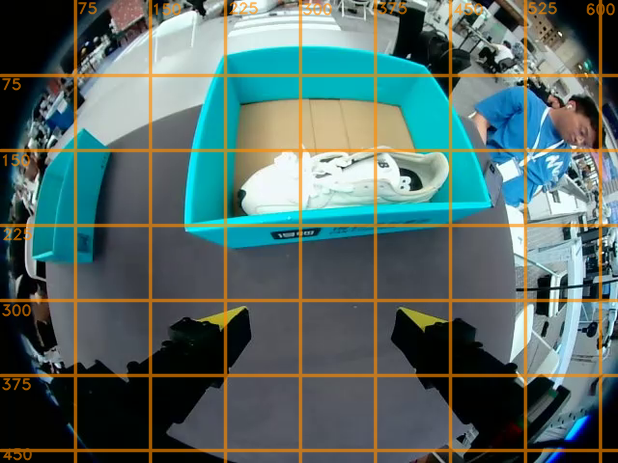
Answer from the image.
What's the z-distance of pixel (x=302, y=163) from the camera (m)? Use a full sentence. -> In this image, the depth of pixel (x=302, y=163) is roughly 0.239 meters.
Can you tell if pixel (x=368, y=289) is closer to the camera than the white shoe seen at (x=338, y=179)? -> Nope.
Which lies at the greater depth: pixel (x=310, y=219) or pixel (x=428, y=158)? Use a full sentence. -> Between pixel (x=310, y=219) and pixel (x=428, y=158), the one lying at greater depth is pixel (x=428, y=158).
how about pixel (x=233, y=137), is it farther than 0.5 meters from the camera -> Nope.
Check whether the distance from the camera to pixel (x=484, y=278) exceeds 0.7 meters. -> Nope.
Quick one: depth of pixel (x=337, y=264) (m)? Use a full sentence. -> Relative to the camera, pixel (x=337, y=264) sits at a depth of 0.311 meters.
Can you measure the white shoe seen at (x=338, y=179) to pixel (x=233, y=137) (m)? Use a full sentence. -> From the white shoe seen at (x=338, y=179) to pixel (x=233, y=137) it is 0.215 meters.
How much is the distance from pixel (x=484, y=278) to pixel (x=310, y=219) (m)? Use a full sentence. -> Measured in 3D, the distance from pixel (x=484, y=278) to pixel (x=310, y=219) is 0.423 meters.
